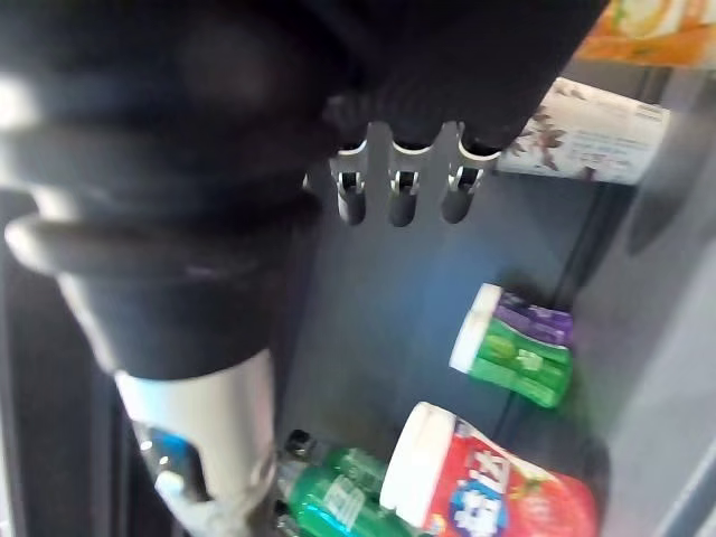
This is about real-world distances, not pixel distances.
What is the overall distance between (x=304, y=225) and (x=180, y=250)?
0.023 meters

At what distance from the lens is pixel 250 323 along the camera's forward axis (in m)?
0.069

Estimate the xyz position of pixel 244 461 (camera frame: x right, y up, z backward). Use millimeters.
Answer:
(-27, -46, -86)

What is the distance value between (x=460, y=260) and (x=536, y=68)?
0.389 metres

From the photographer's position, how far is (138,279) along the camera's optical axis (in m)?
0.054

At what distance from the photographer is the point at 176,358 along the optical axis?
0.066 m

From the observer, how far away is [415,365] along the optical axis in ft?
1.586

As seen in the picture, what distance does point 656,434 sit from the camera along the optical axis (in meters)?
0.163

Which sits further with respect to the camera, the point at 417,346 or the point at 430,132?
the point at 417,346

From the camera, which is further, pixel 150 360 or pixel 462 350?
pixel 462 350

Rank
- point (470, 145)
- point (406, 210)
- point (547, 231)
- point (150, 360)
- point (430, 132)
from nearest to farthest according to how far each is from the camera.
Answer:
point (150, 360) < point (430, 132) < point (470, 145) < point (406, 210) < point (547, 231)

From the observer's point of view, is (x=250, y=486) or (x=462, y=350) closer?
(x=250, y=486)

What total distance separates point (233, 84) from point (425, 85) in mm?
39

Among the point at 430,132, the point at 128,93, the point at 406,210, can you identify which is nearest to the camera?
the point at 128,93

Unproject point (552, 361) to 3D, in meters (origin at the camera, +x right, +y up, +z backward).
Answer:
(0.180, -0.071, -0.299)

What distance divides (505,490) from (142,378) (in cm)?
19.2

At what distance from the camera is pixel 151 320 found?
6.0 centimetres

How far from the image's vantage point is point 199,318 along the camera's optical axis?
0.205 feet

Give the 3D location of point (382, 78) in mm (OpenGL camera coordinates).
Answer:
(6, 37, -61)

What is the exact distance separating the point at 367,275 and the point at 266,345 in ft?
1.364

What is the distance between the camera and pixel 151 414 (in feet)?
0.241

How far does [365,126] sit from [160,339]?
93 millimetres

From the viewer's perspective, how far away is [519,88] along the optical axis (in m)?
0.068
